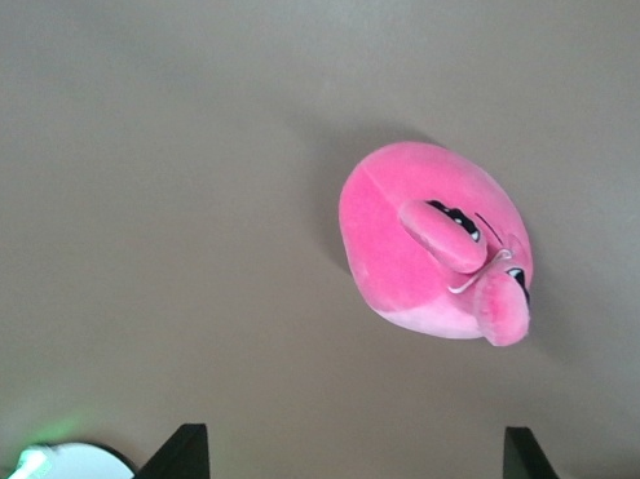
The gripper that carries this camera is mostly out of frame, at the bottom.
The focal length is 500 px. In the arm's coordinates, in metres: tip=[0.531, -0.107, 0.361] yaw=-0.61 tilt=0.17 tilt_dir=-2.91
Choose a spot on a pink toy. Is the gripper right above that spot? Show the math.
Pink toy: at (437, 244)
Spot straight below the gripper: (406, 291)
Offset right in the image ≈ 0.024 m
Offset up in the image ≈ 0.045 m
Image right, in the arm's axes = (cos(yaw), sin(yaw)) = (cos(-0.61), sin(-0.61)) = (0.820, -0.573)
Image up, in the arm's axes = (-sin(yaw), cos(yaw)) = (0.573, 0.820)
Move = offset right * image right + offset up * image up = 0.024 * (0.820, -0.573) + 0.045 * (0.573, 0.820) = (0.045, 0.023) m
Target = tip + move = (0.531, -0.107) + (0.045, 0.023) = (0.576, -0.084) m
Distance to move = sqrt(0.045^2 + 0.023^2) = 0.051 m
Lined up (within 0.02 m)? 0.051 >= 0.02, so no
